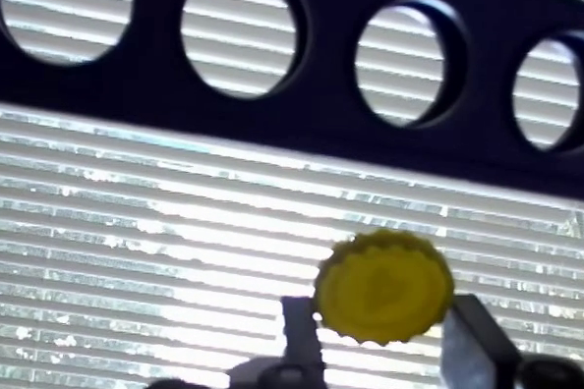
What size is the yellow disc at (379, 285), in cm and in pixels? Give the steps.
Real size: about 3.1 cm
Edges: (316, 278), (452, 295)
Size in pixels = sqrt((452 - 316)^2 + (295 - 278)^2) = 137 px
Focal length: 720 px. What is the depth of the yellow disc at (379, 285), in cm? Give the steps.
Distance = focal length * real size / size in pixels = 720 * 3.1 / 137 = 16.3 cm
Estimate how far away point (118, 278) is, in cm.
75.0
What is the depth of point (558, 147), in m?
0.166
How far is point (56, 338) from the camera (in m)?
0.755
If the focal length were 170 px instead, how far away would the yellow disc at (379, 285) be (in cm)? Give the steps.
Distance = focal length * real size / size in pixels = 170 * 3.1 / 137 = 3.8 cm
